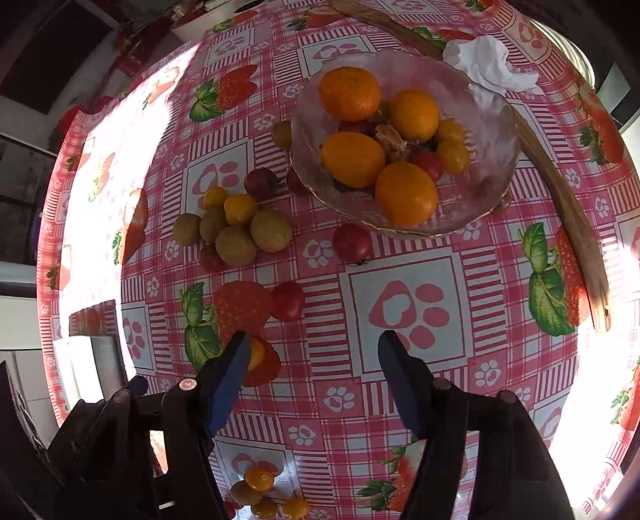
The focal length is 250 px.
If the red cherry tomato @ (425,159) and the dark red tomato @ (287,297) were packed into a tray keeping their left-to-right order from the photo, which end would the red cherry tomato @ (425,159) go in, left or right?
Answer: Right.
Which direction of camera yaw, right or left, would take the red cherry tomato @ (425,159) farther from the middle of the image?
Answer: Left.
After a quarter turn clockwise of the image, which of the yellow fruit @ (354,157) or the dark red tomato @ (287,297) lies closer to the right edge?
Answer: The yellow fruit.
